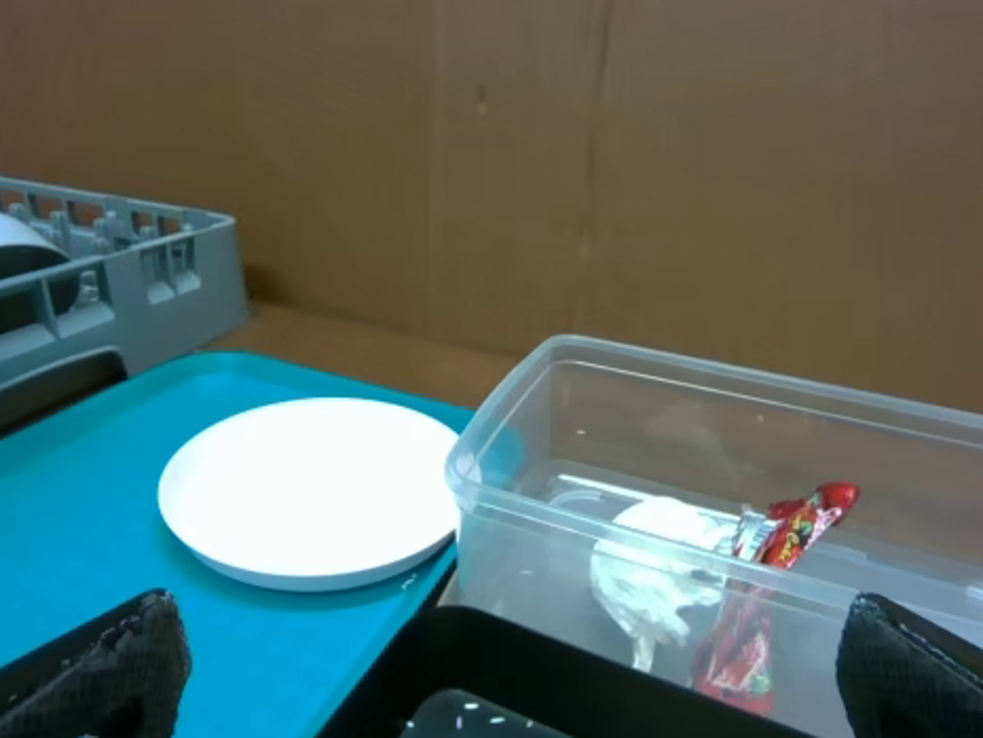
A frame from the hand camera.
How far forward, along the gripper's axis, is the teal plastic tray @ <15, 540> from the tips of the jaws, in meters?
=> About 0.228 m.
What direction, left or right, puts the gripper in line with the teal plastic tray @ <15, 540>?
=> Left.
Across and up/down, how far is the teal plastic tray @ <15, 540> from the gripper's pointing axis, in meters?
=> Left 0.272 m; down 0.164 m.
